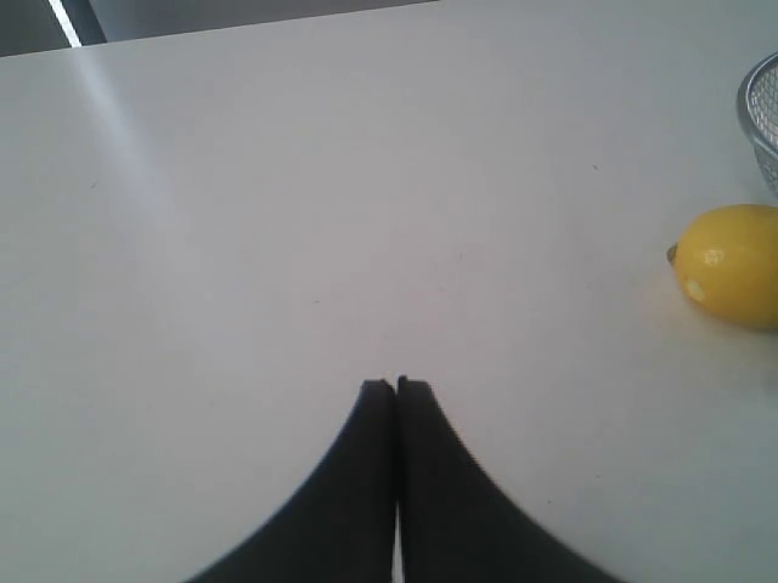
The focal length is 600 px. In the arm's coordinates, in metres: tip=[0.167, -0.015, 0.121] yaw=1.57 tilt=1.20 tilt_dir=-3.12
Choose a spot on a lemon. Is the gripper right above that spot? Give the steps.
Lemon: at (725, 255)
Spot straight below the gripper: below the image
Offset right in the image ≈ 0.140 m
Offset up in the image ≈ 0.129 m
Image right, in the arm's axes = (cos(yaw), sin(yaw)) = (cos(1.57), sin(1.57)) = (0.001, 1.000)
Image up, in the arm's axes = (-sin(yaw), cos(yaw)) = (-1.000, 0.001)
Move = offset right · image right + offset up · image up = 0.140 · (0.001, 1.000) + 0.129 · (-1.000, 0.001) = (-0.129, 0.140) m
Goal = tip + move = (0.167, -0.015) + (-0.129, 0.140) = (0.038, 0.125) m
Length of the move = √((-0.129)² + 0.140²) = 0.190 m
Lined up (within 0.02 m)? 0.190 ≥ 0.02, so no
